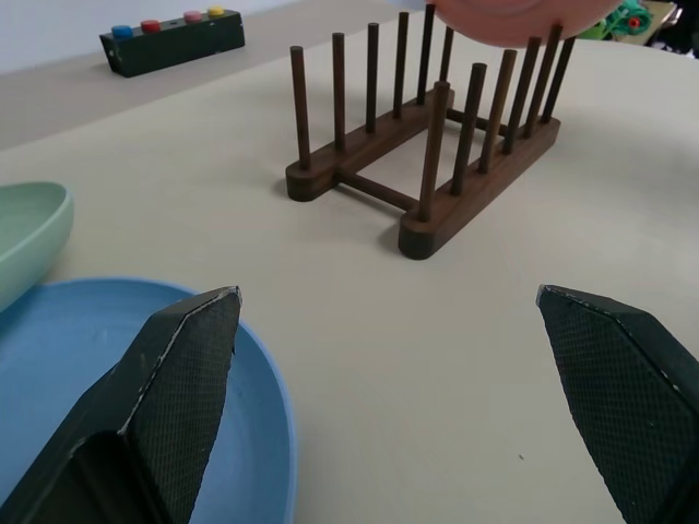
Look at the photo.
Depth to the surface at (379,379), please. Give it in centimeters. 18.8 centimeters
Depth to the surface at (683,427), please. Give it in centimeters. 6.0 centimeters
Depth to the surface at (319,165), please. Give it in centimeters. 30.7 centimeters
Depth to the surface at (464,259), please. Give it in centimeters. 25.0 centimeters
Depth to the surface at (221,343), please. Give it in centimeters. 8.9 centimeters
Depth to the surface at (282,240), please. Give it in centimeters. 26.5 centimeters
